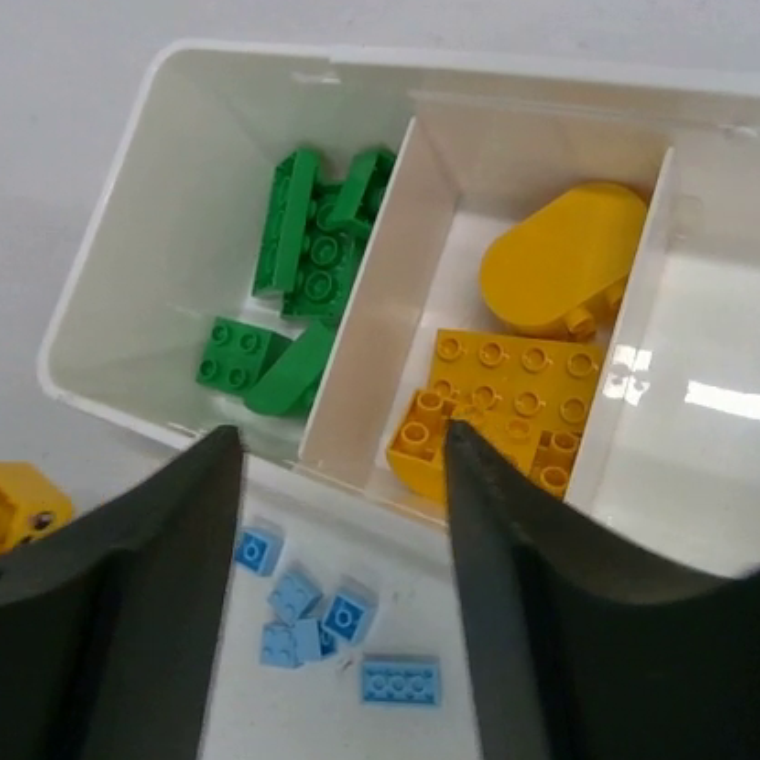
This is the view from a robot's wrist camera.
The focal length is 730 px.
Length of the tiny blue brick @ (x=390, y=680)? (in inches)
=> 1.2 inches
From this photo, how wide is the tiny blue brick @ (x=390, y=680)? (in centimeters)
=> 1.6 centimeters
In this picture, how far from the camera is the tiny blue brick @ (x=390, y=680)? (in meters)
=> 0.274 meters
